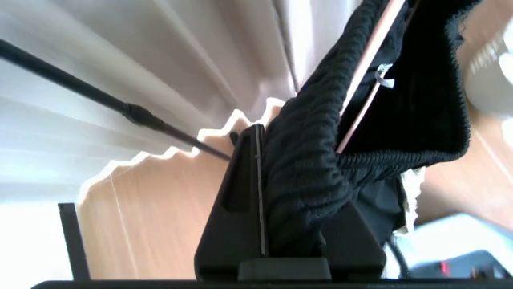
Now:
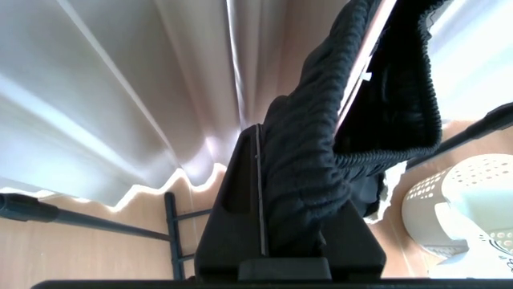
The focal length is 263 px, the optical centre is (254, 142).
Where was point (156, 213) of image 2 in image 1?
[227, 152]
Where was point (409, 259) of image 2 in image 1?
[480, 136]
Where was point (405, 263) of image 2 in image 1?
[477, 141]
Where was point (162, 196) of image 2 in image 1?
[227, 136]
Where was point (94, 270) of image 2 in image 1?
[192, 207]
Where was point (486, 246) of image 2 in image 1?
out of view
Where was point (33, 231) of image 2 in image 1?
[138, 188]
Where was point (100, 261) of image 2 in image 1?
[194, 200]
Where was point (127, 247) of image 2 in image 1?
[211, 185]
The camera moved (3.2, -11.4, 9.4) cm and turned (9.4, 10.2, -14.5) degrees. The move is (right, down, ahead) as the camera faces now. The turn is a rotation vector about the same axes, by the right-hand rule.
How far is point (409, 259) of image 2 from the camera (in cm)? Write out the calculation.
Same point in image 1: (480, 136)
Lens distortion: small
Without the rotation = (480, 136) rotated by (-9.4, -10.2, 14.5) degrees = (403, 223)
Shift in y = 223 − 259 = -36 px
Pixels from centre = 223 − 142 = 81 px
Depth = (focal length × move down − pixels from centre × move ahead) / shift = (263 × (-11.4) − 81 × 9.4) / (-36) = (-2998.2 − 761.4) / (-36) = -3759.6 / (-36) = 104.4 cm
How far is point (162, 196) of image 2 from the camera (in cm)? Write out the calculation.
Same point in image 1: (227, 136)
Lens distortion: small
Without the rotation = (227, 136) rotated by (-9.4, -10.2, 14.5) degrees = (175, 167)
Shift in y = 167 − 196 = -29 px
Pixels from centre = 167 − 142 = 25 px
Depth = (focal length × move down − pixels from centre × move ahead) / shift = (263 × (-11.4) − 25 × 9.4) / (-29) = (-2998.2 − 235) / (-29) = -3233.2 / (-29) = 111.5 cm
